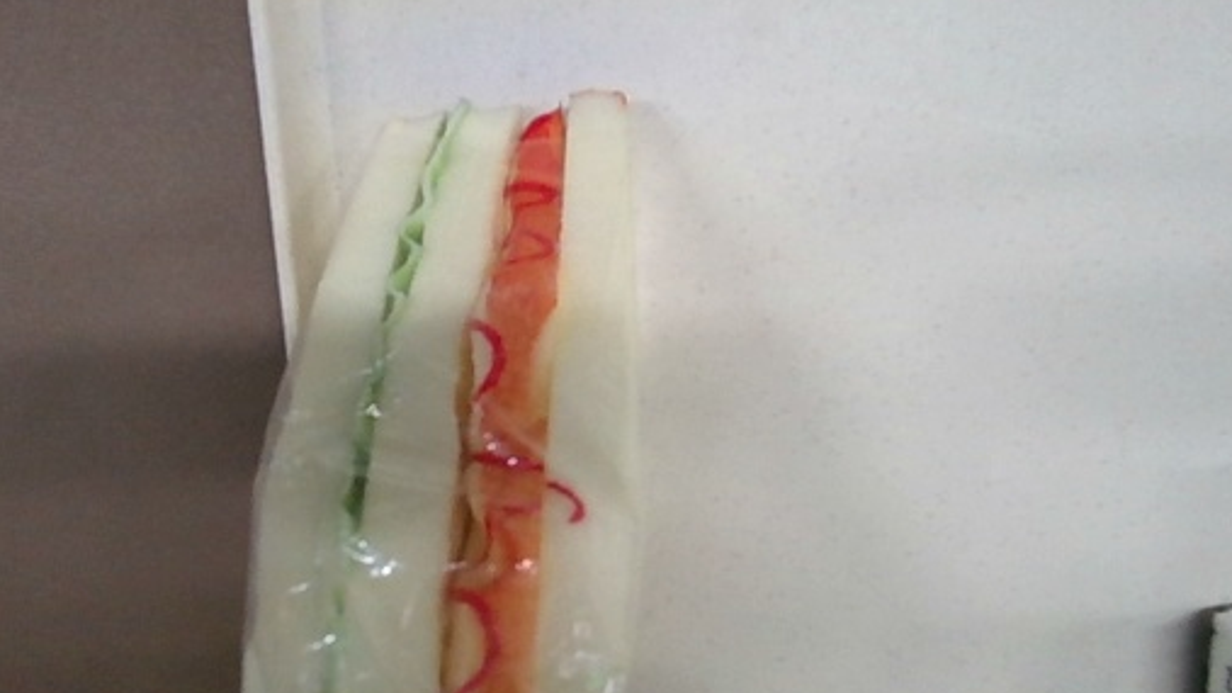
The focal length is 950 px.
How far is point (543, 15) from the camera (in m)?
0.180
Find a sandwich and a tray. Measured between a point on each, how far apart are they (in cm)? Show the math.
Sandwich: at (450, 514), depth ≈ 12.3 cm
Tray: at (968, 317), depth ≈ 18.9 cm
Offset across the image ≈ 10.0 cm
Depth offset = 18.9 - 12.3 = 6.6 cm
Total distance = sqrt(offset across the image^2 + depth offset^2) = sqrt(10.0^2 + 6.6^2) = 12.0 cm
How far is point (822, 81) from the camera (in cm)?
18.1
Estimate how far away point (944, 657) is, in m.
0.205
